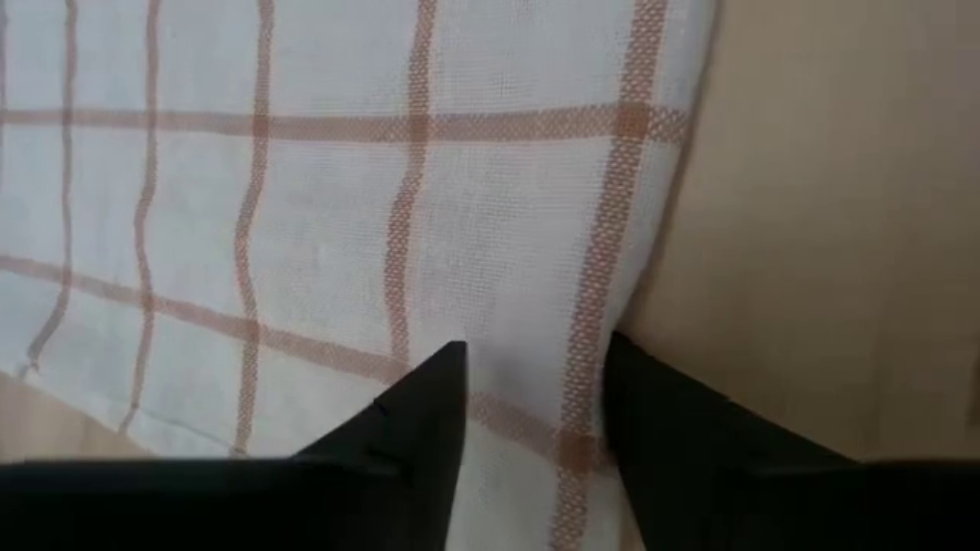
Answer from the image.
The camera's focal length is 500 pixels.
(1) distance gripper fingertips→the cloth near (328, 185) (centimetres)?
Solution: 7.1 centimeters
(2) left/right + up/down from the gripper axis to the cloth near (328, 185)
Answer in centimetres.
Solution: 5.3 centimeters left; 3.5 centimeters up
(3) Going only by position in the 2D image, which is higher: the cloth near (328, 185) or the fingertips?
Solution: the cloth near (328, 185)
